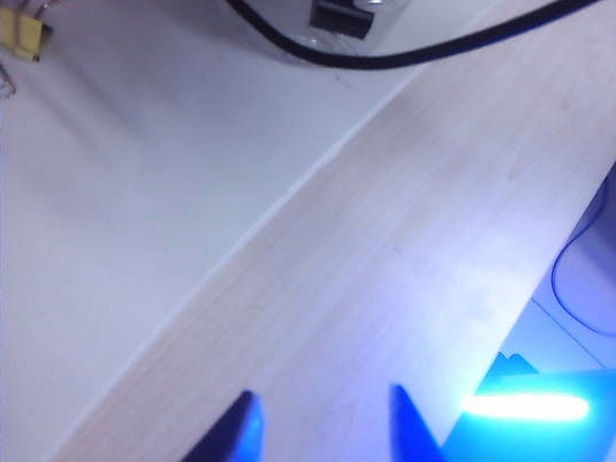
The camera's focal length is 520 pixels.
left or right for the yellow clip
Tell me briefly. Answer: Going by the photo, left.
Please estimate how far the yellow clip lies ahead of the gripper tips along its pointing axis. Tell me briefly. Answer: About 144 mm.
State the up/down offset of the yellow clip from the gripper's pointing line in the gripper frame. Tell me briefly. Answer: About 35 mm up.
